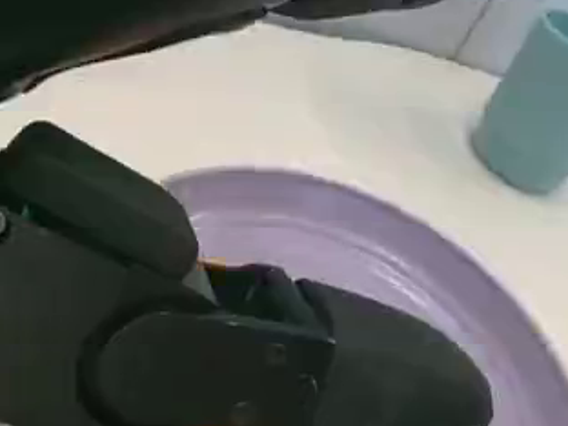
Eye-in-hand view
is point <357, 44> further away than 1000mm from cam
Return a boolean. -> False
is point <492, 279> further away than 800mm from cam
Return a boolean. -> False
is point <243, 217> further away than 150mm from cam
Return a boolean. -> True
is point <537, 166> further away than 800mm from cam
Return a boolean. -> False
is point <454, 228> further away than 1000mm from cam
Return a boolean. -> False
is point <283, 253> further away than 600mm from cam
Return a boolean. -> False
